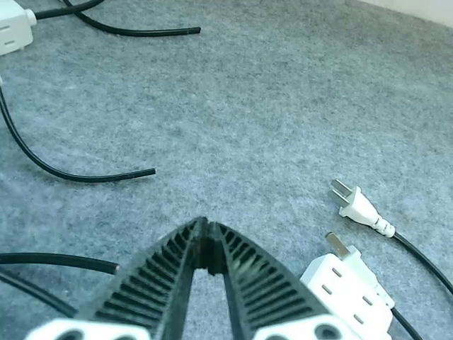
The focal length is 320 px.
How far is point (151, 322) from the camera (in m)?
0.08
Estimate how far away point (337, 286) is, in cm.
17.9
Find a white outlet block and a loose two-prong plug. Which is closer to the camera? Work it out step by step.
White outlet block: at (348, 287), depth ≈ 18.1 cm
Loose two-prong plug: at (357, 205), depth ≈ 22.0 cm
Compare the depths: 18.1 < 22.0
Closer: white outlet block
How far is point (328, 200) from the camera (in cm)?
23.3
